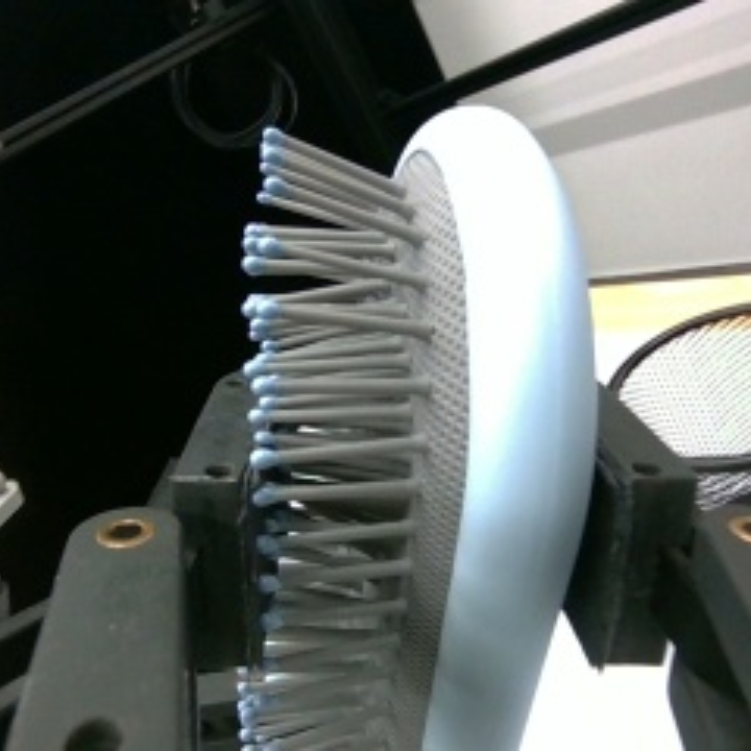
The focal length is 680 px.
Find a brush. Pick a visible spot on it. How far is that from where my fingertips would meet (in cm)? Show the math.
Where the fingertips would meet: at (400, 414), depth ~ 11.2 cm
Brush: at (424, 380), depth ~ 8.0 cm
Forward = object depth - fingertip depth = 8.0 - 11.2 = -3.2 cm
Right of the fingertips ~ 0.0 cm
Down from the fingertips ~ -0.6 cm
Total distance = sqrt(forward**2 + right**2 + down**2) = sqrt((-3.2)**2 + 0.0**2 + (-0.6)**2) = 3.3 cm
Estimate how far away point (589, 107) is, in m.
1.444
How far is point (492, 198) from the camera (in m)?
0.077
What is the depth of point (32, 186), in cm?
124.6
